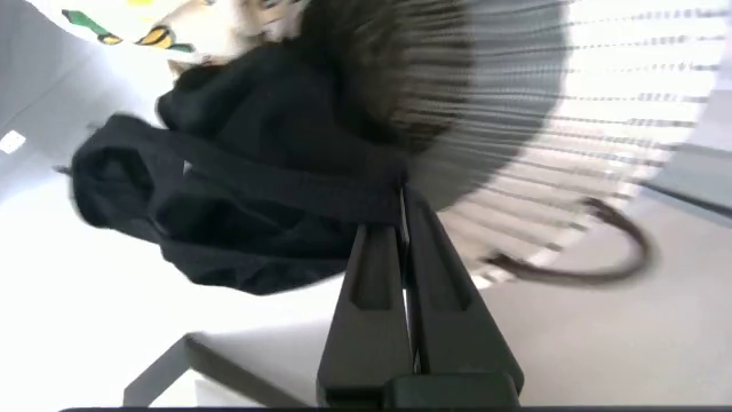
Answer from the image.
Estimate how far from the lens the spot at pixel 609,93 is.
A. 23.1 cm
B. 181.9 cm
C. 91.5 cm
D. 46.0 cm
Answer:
D
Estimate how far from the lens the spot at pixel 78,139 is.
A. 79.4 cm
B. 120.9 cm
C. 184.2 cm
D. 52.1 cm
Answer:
D
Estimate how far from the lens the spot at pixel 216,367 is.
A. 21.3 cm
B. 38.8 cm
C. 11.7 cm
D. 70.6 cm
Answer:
D
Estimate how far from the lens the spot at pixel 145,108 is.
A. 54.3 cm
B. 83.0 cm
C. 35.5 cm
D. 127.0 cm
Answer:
A
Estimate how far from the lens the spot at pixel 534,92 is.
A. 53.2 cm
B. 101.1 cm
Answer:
A
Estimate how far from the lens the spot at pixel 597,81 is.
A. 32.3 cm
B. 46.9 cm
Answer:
B
